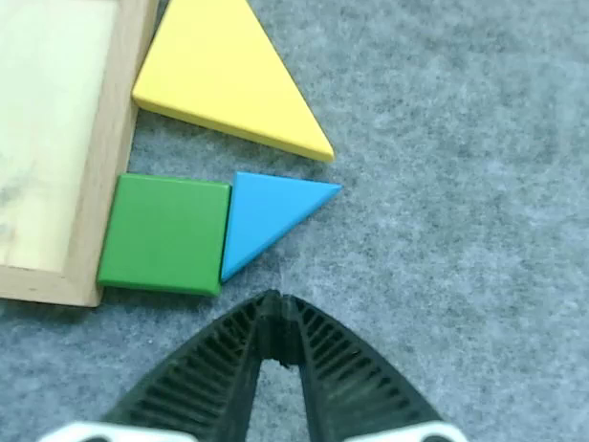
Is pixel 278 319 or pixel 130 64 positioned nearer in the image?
pixel 278 319

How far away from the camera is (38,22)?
0.506ft

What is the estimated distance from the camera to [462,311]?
140 mm

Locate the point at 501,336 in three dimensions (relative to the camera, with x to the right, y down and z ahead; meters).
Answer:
(0.067, 0.038, 0.139)

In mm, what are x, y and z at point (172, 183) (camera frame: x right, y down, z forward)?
(-38, -12, 138)

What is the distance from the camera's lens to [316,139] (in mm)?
142

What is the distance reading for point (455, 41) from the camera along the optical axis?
6.26 inches

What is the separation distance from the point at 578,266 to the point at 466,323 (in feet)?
0.15

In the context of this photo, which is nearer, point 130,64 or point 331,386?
point 331,386

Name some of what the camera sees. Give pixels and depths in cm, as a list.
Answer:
- light-blue triangle (265, 214): 13.7 cm
- green square (165, 235): 13.4 cm

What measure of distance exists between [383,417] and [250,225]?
0.239 ft

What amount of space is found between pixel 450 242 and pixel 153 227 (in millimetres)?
97

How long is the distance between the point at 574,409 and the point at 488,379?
0.03 m

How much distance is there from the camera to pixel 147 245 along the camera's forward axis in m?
0.13

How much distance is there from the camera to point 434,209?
0.481ft

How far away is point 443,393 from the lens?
5.31 inches

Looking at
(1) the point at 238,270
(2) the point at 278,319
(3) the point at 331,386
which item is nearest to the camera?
(3) the point at 331,386

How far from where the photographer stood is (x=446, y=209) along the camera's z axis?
14.7 cm
